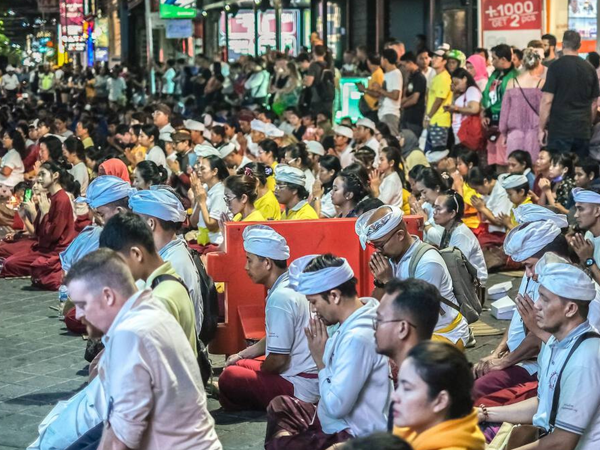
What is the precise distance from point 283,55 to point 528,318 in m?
17.5

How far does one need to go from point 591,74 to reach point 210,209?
4954mm

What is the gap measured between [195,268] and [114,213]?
1490 millimetres

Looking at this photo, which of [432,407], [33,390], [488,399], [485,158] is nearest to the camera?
[432,407]

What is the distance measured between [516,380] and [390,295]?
82.3 inches

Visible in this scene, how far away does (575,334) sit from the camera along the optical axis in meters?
5.38

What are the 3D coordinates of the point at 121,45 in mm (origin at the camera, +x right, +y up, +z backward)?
(-8615, 8638, -52803)

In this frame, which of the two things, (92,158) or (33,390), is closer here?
(33,390)

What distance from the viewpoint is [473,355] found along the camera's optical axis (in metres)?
8.83

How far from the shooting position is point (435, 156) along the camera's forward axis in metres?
15.9

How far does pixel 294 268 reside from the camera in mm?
6479

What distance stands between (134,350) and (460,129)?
38.0 feet

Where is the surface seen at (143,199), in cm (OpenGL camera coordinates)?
(-107, 17, -750)

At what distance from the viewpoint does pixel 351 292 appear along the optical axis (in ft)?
19.1

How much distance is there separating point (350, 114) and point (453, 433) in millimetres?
16037

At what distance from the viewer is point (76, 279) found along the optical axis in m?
4.77

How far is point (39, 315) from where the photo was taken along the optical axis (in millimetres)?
10791

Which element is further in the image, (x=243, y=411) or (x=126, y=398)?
(x=243, y=411)

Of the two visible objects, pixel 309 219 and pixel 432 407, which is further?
pixel 309 219

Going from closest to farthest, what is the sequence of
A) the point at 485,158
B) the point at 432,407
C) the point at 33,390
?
the point at 432,407 < the point at 33,390 < the point at 485,158

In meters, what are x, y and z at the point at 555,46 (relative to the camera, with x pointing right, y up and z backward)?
(3.99, 2.79, -16.88)

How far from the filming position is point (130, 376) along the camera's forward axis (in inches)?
180

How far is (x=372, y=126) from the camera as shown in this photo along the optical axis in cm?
1530
